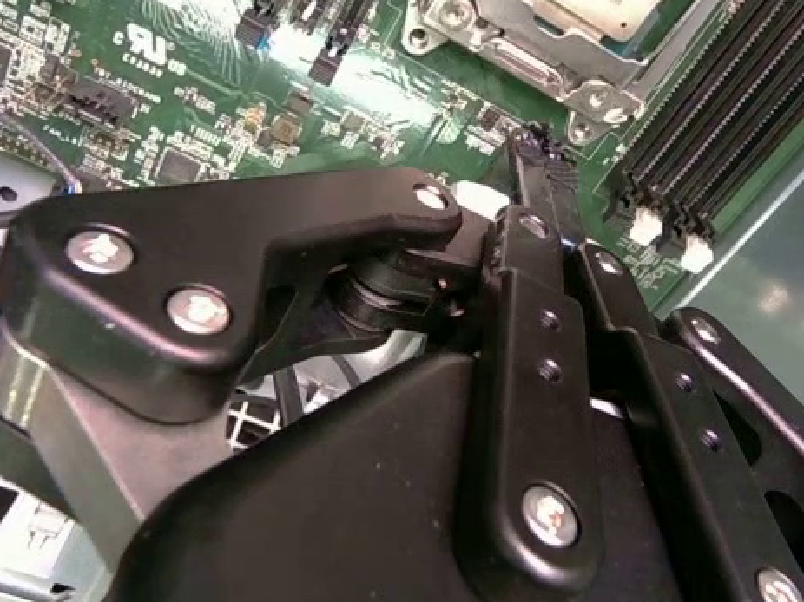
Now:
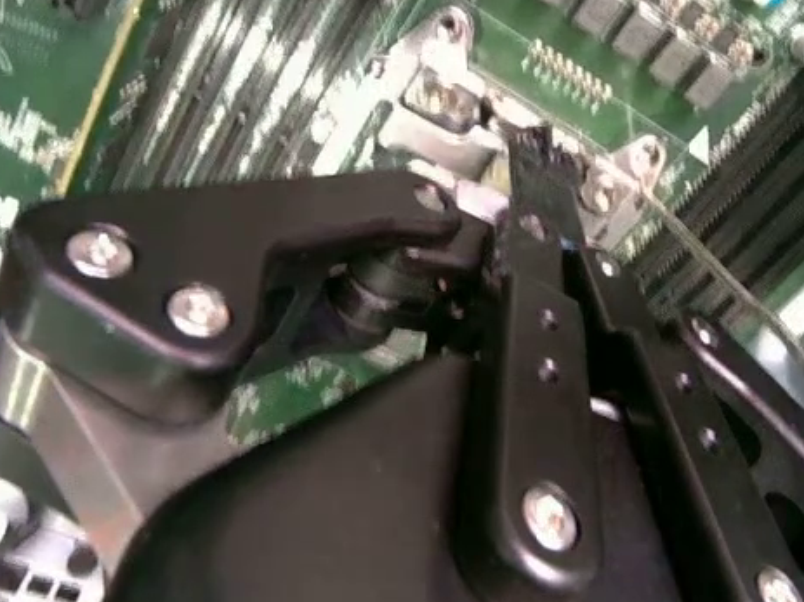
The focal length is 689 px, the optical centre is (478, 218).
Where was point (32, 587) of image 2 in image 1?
hidden
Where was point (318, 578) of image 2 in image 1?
on the gripper
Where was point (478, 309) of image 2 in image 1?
on the gripper
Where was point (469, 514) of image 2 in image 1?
on the gripper
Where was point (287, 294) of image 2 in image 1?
on the gripper
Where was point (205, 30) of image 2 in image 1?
out of view
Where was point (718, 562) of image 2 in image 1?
on the gripper
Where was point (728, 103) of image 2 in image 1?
out of view
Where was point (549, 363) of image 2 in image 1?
on the gripper
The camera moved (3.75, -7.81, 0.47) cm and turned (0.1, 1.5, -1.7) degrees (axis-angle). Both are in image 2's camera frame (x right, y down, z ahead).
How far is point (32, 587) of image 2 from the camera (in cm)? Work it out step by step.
Same point in image 1: hidden, so can't triangulate
Estimated depth ≈ 24.6 cm
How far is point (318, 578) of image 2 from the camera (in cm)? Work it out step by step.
Same point in image 1: it moves with the camera, so can't triangulate
Estimated depth ≈ 5.5 cm
